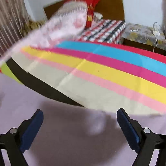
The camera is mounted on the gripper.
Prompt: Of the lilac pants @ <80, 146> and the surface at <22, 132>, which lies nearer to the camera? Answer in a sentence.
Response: In the comparison between the lilac pants @ <80, 146> and the surface at <22, 132>, the closer to the camera is the surface at <22, 132>.

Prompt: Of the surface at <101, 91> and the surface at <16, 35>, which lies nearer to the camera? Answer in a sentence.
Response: In the comparison between the surface at <101, 91> and the surface at <16, 35>, the closer to the camera is the surface at <101, 91>.

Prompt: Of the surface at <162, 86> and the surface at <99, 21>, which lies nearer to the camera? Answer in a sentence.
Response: In the comparison between the surface at <162, 86> and the surface at <99, 21>, the closer to the camera is the surface at <162, 86>.

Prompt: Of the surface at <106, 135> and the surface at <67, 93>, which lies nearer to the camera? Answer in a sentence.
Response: In the comparison between the surface at <106, 135> and the surface at <67, 93>, the closer to the camera is the surface at <106, 135>.

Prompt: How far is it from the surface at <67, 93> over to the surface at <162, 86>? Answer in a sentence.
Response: The distance of the surface at <67, 93> from the surface at <162, 86> is about 22.8 centimeters.

